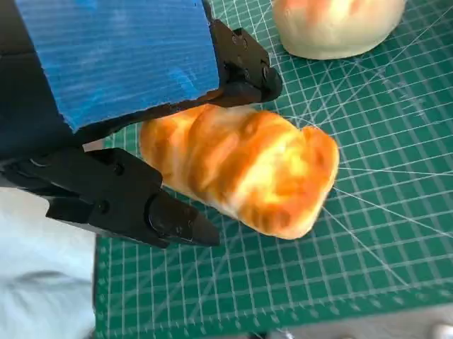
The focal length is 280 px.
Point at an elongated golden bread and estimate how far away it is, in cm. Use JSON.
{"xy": [241, 170], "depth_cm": 11.6}
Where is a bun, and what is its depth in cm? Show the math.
Position in the image: (333, 24)
Edges: (277, 30), (393, 30)
Size in the image = 393 - 277 = 116 px
Real size ~ 6.8 cm
Distance from the camera = focal length * real size / size in the image = 280 * 6.8 / 116 = 16.4 cm
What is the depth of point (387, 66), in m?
0.172
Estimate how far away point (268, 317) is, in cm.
13.6
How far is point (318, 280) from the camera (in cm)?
13.6
